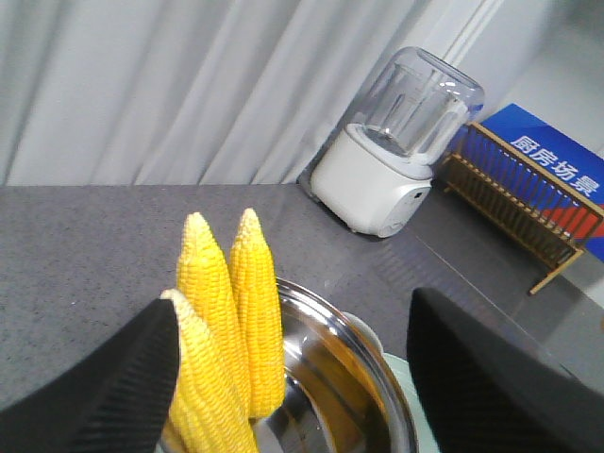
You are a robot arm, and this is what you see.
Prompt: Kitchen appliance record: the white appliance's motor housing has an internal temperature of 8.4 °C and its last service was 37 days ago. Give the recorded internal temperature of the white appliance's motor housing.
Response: 8.4 °C

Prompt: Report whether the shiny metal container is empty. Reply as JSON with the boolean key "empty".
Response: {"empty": false}

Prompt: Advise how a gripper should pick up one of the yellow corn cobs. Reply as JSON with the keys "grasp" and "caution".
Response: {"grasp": "close the jaws across the narrow width of one cob", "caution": "avoid knocking the neighbouring cobs or the metal container"}

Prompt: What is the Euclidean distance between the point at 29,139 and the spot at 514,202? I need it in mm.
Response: 1195 mm

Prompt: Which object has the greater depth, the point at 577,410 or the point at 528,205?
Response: The point at 528,205

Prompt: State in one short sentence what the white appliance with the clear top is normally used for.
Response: It is normally used for blending or processing food.

